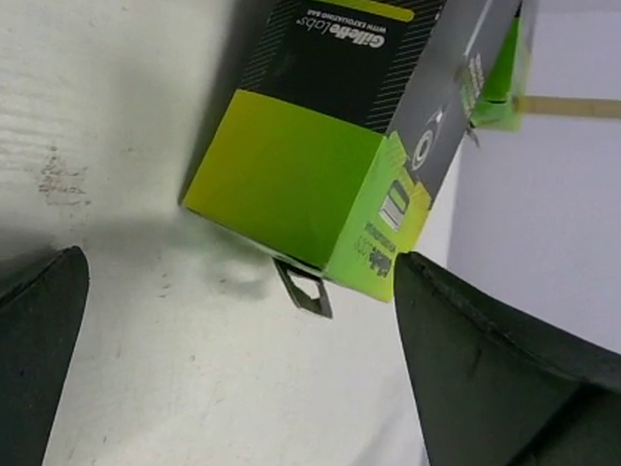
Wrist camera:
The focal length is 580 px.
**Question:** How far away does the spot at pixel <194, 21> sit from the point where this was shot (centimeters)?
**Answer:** Its depth is about 18.1 centimeters.

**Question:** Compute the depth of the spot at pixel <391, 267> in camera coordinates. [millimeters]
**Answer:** Maybe 230 millimeters.

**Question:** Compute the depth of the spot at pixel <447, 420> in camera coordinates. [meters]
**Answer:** Estimated at 0.114 meters.

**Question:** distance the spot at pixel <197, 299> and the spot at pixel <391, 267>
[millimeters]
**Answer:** Close to 76 millimeters.

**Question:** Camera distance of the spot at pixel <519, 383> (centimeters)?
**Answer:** Maybe 8.3 centimeters.

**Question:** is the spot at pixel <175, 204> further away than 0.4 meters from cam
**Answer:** No.

